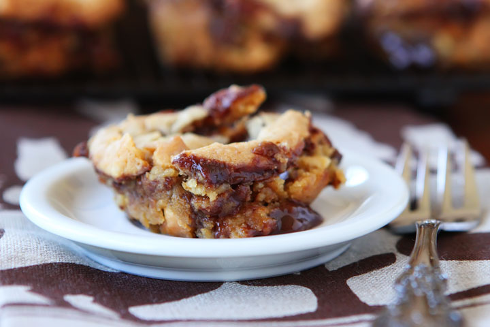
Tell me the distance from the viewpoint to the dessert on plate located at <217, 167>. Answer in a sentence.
That's 30 centimeters.
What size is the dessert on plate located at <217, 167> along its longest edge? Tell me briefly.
around 9 centimeters
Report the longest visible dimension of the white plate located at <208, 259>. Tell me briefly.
Roughly 13 centimeters.
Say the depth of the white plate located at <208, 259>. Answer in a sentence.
The white plate located at <208, 259> sits about 29 centimeters away.
